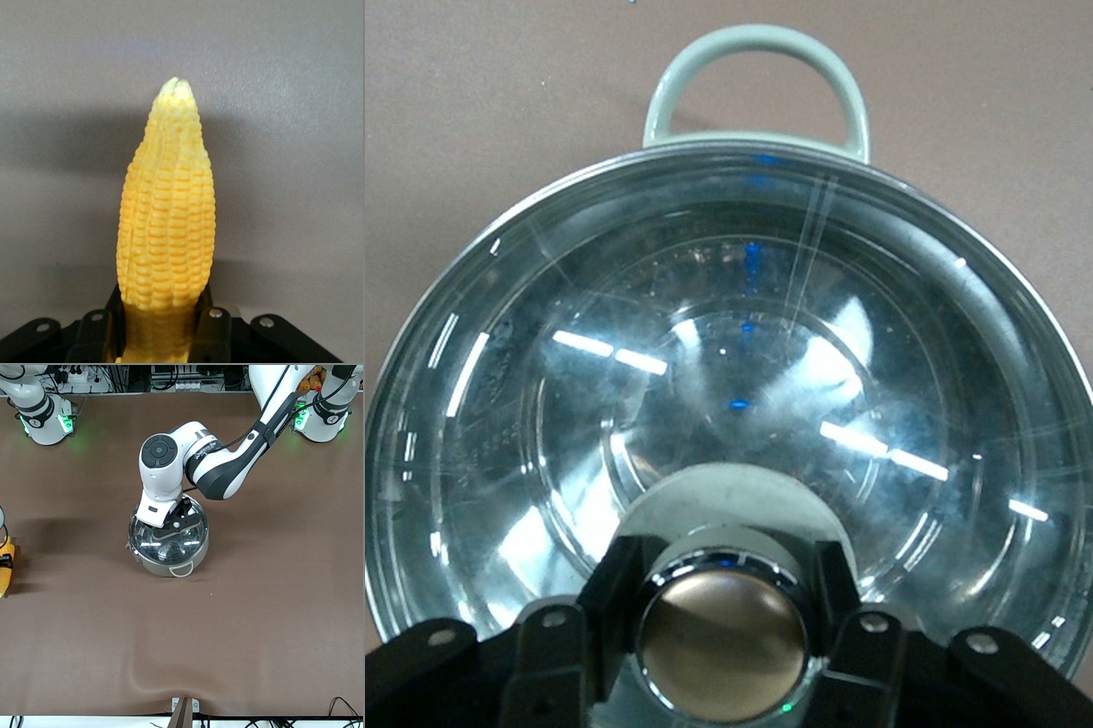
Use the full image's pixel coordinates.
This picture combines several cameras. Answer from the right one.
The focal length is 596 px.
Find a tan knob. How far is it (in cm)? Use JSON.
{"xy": [724, 638], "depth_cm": 13.4}
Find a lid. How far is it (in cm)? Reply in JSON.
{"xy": [730, 378], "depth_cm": 28.4}
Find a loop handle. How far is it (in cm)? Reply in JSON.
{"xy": [754, 82], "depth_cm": 29.2}
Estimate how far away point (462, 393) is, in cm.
20.5
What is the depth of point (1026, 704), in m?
0.092
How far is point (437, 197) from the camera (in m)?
0.302
